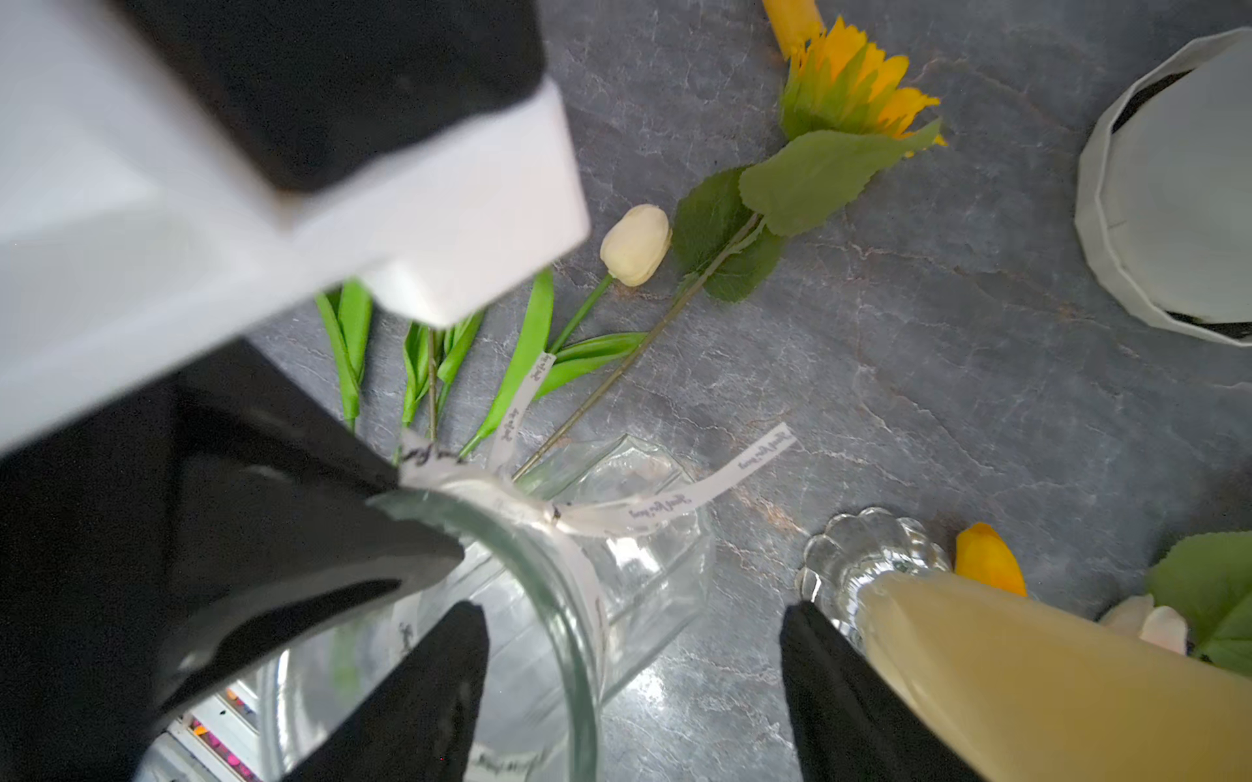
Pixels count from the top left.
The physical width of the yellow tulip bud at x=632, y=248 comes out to 4.5 centimeters.
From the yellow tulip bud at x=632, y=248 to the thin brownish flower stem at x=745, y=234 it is 6.8 centimeters.
